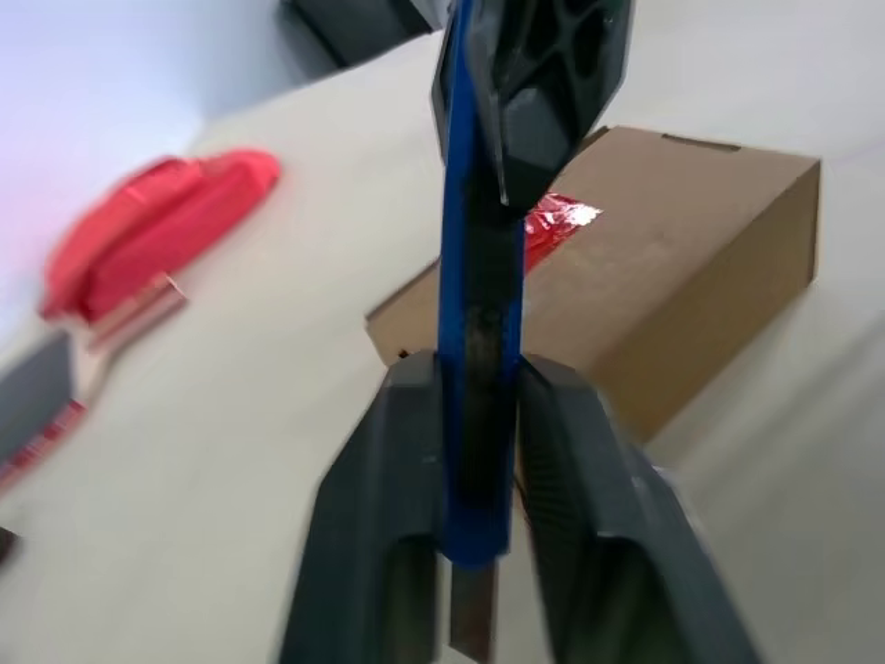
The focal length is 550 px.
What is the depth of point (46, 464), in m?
0.369
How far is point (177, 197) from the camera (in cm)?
53.8
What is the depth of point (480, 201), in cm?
8.3
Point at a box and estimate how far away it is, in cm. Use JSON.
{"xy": [696, 252], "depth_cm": 16.5}
